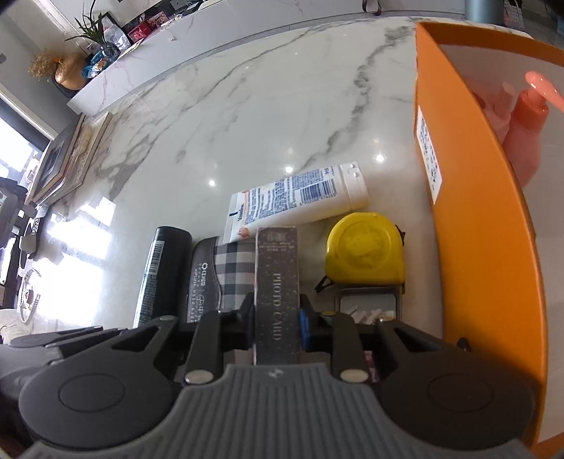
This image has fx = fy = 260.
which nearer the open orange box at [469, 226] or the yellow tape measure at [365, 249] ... The open orange box.
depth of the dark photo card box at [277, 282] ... 12.4 centimetres.
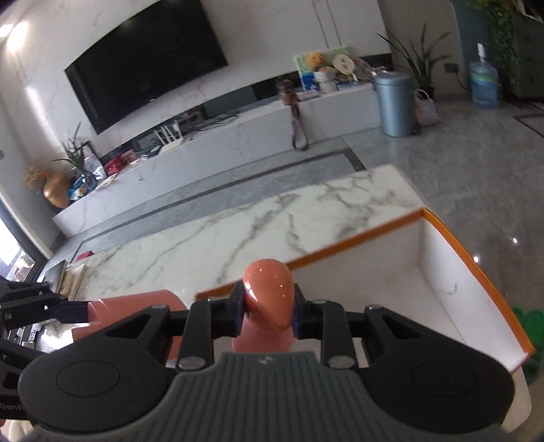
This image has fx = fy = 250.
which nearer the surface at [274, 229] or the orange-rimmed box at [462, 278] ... The orange-rimmed box at [462, 278].
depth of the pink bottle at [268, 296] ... 11.0 centimetres.
